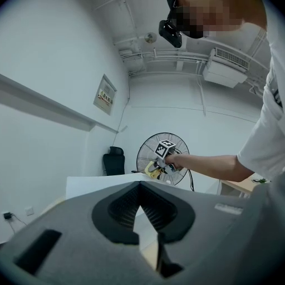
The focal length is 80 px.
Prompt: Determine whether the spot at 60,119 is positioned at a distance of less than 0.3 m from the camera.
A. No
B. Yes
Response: A

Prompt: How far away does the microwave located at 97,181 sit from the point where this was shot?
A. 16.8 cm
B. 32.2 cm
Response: B

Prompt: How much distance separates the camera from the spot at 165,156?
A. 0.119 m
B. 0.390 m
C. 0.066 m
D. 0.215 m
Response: B

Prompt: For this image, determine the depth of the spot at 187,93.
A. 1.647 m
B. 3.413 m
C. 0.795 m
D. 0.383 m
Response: A

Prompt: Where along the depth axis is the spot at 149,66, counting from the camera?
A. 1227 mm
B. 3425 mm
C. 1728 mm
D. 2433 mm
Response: C

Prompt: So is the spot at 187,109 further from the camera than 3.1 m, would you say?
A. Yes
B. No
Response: B

